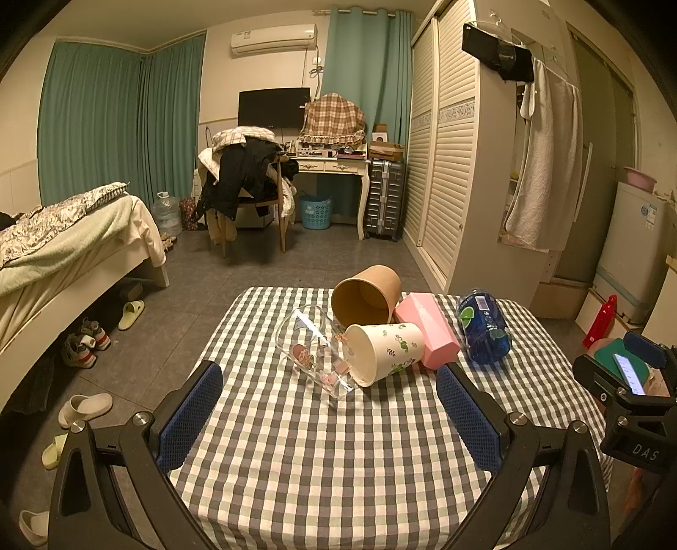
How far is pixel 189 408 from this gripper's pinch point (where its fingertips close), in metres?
0.07

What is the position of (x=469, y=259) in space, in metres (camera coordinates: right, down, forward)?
(0.679, -0.149, 1.132)

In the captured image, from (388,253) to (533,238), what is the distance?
1187 mm

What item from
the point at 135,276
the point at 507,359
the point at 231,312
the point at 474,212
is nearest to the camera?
the point at 507,359

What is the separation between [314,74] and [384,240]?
6.024ft

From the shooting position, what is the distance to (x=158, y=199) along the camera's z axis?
2085 millimetres

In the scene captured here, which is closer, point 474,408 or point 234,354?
point 474,408

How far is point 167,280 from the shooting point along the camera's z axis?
1.42m

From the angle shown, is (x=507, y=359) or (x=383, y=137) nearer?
(x=507, y=359)

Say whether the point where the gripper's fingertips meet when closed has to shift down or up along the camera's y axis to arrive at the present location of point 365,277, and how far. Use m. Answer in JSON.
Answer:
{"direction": "up", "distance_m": 0.052}

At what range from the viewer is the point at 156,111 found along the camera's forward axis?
2145 millimetres

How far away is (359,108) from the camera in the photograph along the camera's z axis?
2.05m

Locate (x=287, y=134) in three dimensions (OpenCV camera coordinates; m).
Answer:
(-0.410, -1.540, 2.224)

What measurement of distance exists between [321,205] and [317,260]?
2.541 feet

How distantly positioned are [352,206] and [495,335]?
7.755 feet

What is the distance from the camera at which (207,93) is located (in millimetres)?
2041

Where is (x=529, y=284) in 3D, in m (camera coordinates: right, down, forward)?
(1.137, -0.035, 1.159)

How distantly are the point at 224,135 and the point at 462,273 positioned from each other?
153.4cm

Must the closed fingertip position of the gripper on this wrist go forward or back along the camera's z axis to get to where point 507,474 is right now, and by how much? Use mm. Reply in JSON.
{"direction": "back", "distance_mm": 88}

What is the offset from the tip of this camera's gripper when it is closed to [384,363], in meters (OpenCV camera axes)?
(0.058, 0.041, 0.130)

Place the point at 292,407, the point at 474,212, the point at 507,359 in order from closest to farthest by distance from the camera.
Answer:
the point at 292,407 < the point at 507,359 < the point at 474,212

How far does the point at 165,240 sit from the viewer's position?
1.94 m

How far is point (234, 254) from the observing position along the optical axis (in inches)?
74.19

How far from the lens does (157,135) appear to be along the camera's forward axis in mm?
2309

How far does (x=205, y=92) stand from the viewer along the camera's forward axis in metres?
2.04

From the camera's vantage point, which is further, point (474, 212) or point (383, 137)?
point (383, 137)

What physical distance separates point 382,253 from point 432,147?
3.021ft
